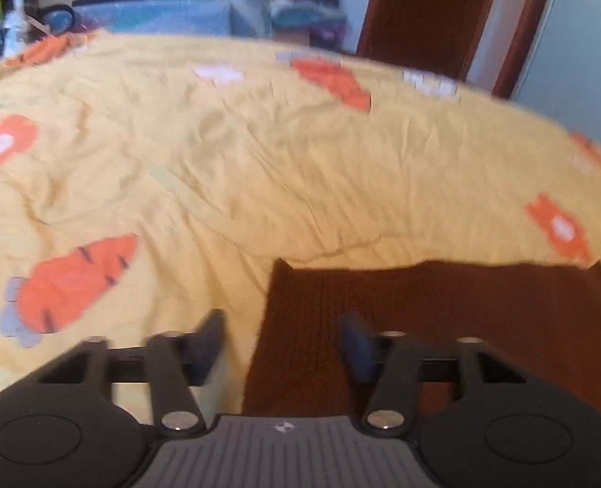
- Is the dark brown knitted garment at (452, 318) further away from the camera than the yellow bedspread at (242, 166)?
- nope
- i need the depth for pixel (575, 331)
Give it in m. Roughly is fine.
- The depth is 0.20 m.
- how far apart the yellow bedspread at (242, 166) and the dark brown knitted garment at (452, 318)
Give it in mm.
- Roughly 175 mm in a straight line.
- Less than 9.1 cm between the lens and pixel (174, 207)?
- nope
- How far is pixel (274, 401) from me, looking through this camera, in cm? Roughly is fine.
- Roughly 13 cm.
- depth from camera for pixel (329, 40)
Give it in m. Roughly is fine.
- About 1.75 m from the camera.
